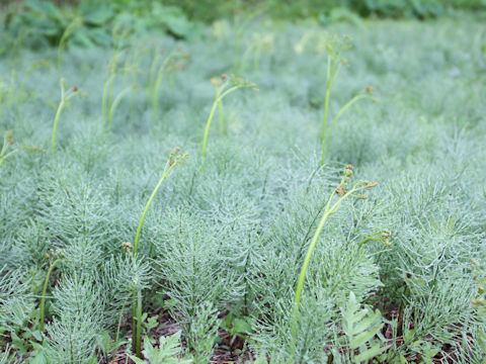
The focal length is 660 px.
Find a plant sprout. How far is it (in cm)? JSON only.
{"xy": [136, 246], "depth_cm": 130.6}
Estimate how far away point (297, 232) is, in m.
1.343
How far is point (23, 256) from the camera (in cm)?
139.1
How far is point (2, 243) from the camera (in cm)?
143.2
